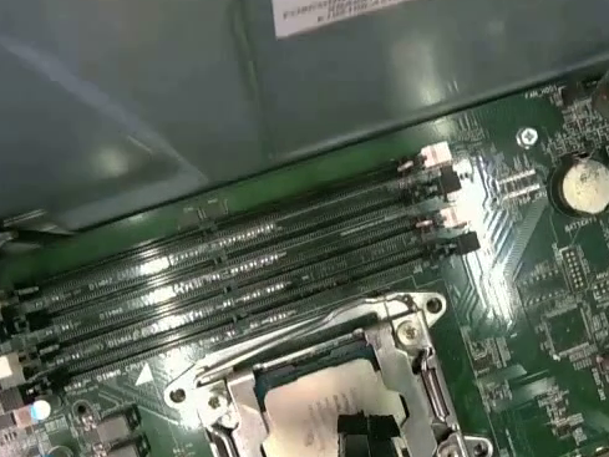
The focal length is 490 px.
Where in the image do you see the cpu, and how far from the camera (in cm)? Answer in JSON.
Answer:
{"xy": [314, 417], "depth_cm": 16.5}

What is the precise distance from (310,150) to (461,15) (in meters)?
0.09

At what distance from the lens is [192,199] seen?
6.78 inches

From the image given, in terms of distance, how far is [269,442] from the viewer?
0.542 feet

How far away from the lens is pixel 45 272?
17.0 centimetres

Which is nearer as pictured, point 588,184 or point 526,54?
point 526,54

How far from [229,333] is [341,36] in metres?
0.12

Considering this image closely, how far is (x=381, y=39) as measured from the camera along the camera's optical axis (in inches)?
3.35

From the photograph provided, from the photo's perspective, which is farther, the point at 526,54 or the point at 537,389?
the point at 537,389

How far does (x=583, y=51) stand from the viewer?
0.490 ft

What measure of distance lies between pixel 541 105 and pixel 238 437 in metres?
0.16

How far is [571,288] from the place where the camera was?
0.577ft

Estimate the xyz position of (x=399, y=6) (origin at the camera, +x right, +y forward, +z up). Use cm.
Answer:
(1.4, 7.4, 3.3)

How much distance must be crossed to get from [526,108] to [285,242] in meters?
0.10

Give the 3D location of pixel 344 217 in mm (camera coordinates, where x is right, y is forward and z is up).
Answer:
(14, 172, 4)

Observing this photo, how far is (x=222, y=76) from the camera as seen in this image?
80 mm

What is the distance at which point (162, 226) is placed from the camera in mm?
172
